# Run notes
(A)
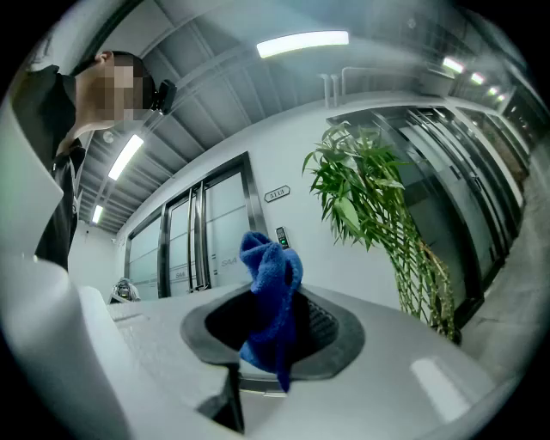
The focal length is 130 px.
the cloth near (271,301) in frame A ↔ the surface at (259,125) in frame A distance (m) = 2.35
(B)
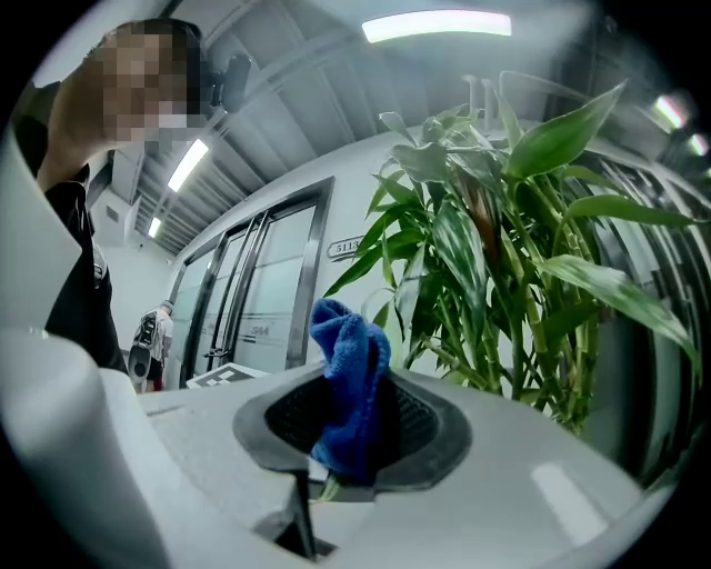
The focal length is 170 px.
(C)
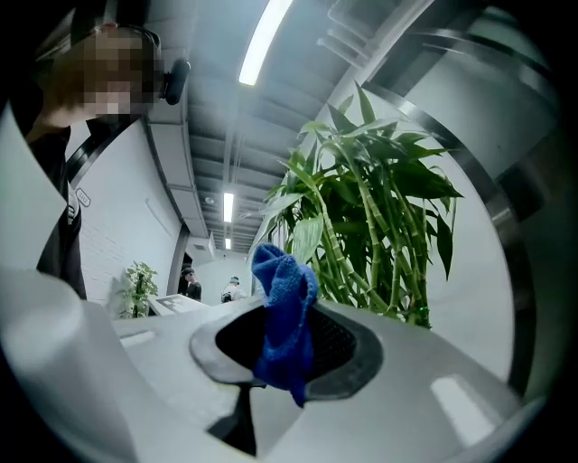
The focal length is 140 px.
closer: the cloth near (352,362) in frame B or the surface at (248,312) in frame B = cloth near (352,362) in frame B
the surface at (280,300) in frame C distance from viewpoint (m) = 0.08
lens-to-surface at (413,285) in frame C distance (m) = 0.20
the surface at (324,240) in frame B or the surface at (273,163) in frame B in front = surface at (324,240) in frame B
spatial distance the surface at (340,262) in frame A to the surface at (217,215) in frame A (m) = 1.37
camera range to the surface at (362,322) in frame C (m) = 0.06
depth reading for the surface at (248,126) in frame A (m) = 1.89
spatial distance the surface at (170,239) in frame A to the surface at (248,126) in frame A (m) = 2.20
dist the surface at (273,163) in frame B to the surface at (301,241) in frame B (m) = 1.57
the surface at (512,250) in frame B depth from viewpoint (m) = 0.16
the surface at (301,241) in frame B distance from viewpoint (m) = 1.22
